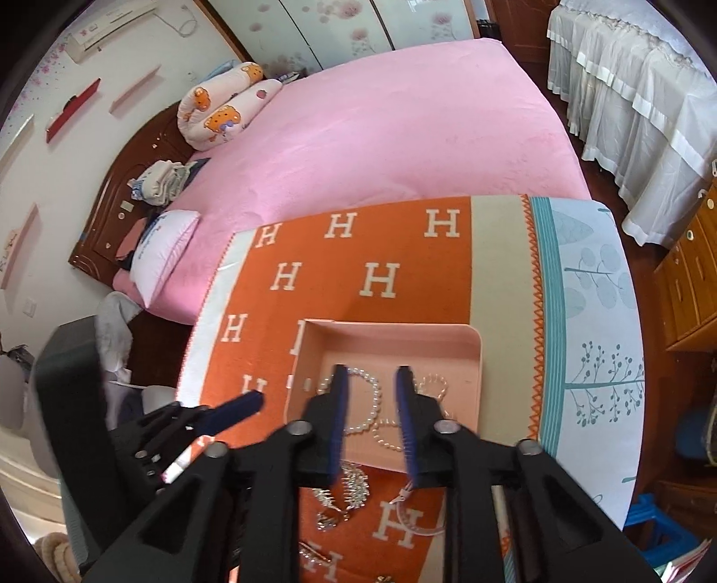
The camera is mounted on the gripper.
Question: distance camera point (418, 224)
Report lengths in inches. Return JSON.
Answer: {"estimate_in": 14}

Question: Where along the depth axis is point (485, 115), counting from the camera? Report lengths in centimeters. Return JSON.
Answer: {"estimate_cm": 58}

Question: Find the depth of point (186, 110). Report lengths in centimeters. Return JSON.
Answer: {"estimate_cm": 113}

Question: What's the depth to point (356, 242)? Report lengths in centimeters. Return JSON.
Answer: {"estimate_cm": 37}

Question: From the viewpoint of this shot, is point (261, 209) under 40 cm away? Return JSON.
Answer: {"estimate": false}

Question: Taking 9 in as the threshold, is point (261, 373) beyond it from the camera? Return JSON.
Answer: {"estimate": true}

